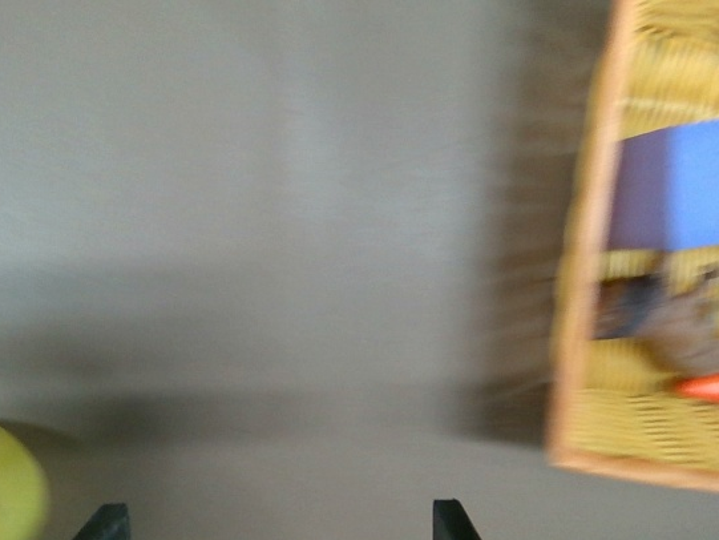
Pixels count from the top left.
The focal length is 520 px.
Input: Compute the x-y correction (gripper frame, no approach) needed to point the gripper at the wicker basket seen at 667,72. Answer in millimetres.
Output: 220 millimetres to the right, then 190 millimetres up
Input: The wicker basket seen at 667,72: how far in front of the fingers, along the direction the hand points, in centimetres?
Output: ~15.9 centimetres
